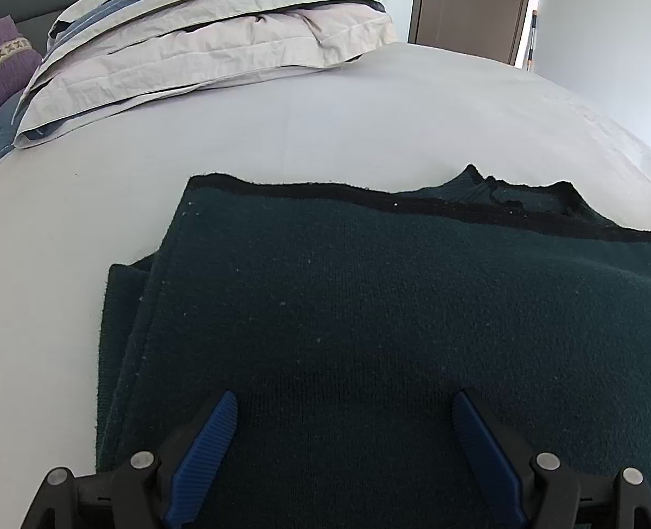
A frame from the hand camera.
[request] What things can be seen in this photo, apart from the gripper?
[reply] Dark green folded garment, white sheet, pale folded fabric, purple fabric, brown door
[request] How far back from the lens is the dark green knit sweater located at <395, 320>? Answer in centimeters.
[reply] 12.6 cm
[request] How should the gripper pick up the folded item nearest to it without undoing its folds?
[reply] Pinch all layers together, lift gently
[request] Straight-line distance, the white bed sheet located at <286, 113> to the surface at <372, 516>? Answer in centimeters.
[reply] 37.0 cm
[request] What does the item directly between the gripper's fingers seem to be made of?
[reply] Soft fabric, like fleece or knit
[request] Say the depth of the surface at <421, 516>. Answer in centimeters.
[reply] 8.0 cm
